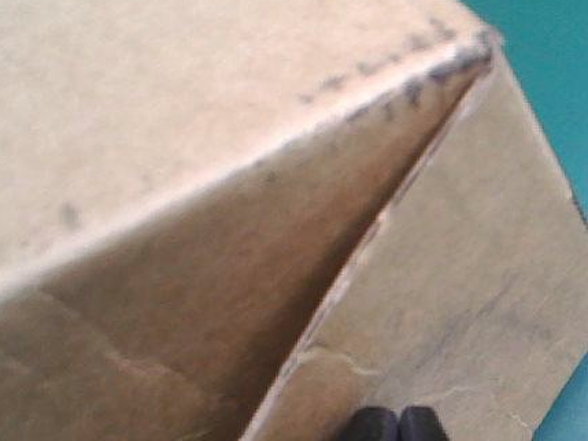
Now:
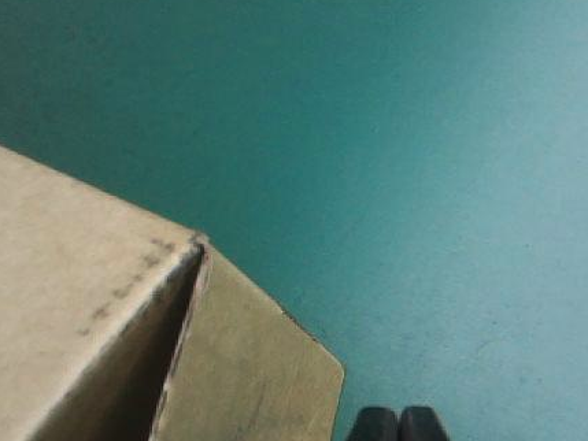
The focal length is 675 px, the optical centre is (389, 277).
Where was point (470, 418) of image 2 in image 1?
out of view
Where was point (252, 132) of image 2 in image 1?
[559, 42]
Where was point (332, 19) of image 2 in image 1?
out of view
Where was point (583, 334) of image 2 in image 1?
out of view
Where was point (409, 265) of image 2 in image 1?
out of view
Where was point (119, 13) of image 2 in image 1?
out of view
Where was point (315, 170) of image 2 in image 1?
out of view
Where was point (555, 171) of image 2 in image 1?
out of view
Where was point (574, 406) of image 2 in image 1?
out of view
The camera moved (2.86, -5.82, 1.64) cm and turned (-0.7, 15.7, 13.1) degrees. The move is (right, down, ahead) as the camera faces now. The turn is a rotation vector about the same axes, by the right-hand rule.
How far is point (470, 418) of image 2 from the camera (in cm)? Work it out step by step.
Match in image 1: out of view, so can't triangulate
Depth by eye: about 29.9 cm
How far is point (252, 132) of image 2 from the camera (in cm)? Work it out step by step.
Match in image 1: (559, 42)
Lens distortion: small
With the camera's turn undone = (559, 42) rotated by (0.7, -15.7, -13.1) degrees = (315, 26)
Shift in y = 26 - 132 = -106 px
Pixels from centre = 26 - 277 = -251 px
Depth = (focal length * move down - pixels from centre * move ahead) / shift = (675 * (-5.82) - (-251) * 1.64) / (-106) = (-3928.5 - (-411.64)) / (-106) = -3516.86 / (-106) = 33.2 cm
